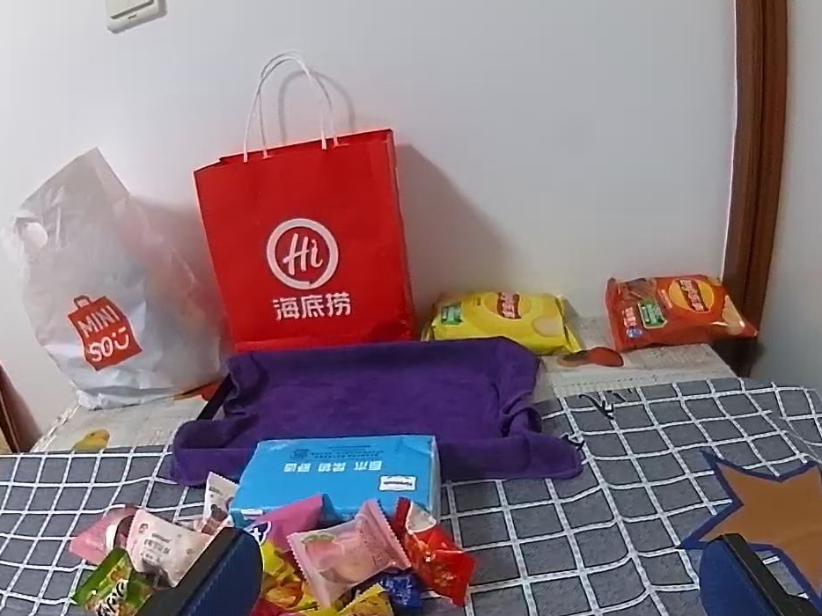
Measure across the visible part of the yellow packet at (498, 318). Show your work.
True size ≈ 16.9 cm
Endpoints: (434, 309), (569, 328)
Size in the image = sqrt((569 - 434)^2 + (328 - 309)^2) = 136 px
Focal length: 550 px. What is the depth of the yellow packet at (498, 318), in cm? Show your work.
Distance from the camera = focal length * true size / size in the image = 550 * 16.9 / 136 = 68.3 cm
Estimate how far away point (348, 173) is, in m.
0.529
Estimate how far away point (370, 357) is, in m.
0.630
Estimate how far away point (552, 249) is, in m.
0.715
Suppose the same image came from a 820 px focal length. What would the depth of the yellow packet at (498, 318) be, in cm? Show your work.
Distance from the camera = focal length * true size / size in the image = 820 * 16.9 / 136 = 101.9 cm
